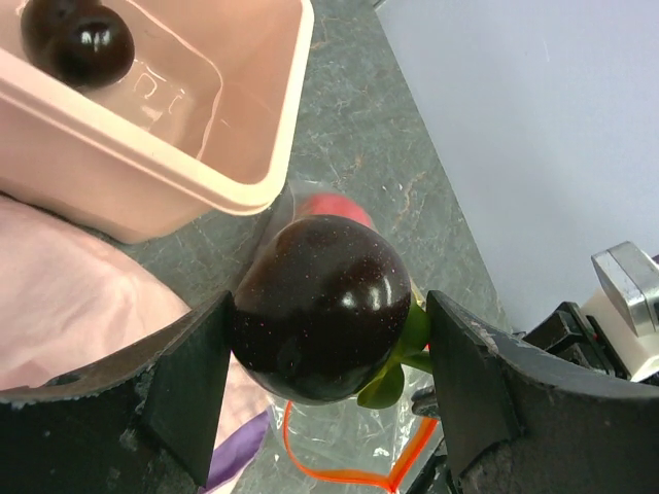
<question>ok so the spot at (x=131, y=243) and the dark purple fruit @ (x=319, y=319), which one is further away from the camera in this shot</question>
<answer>the spot at (x=131, y=243)</answer>
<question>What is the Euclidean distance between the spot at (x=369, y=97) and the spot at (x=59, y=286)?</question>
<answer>about 53.5 centimeters</answer>
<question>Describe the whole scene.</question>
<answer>A black gripper grasps a glossy, dark, rounded object over a mottled grey-green surface. A pale pink bin with something dark and shiny inside is at the upper left, with pink fabric below it. A clear plastic bag with an orange edge lies beneath the held object.</answer>
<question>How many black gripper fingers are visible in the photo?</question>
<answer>There are two black gripper fingers visible.</answer>
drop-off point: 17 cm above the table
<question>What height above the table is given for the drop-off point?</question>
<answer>17 cm</answer>
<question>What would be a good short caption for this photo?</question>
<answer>A robot gripper holds a shiny dark round object above a grey-green tabletop.</answer>
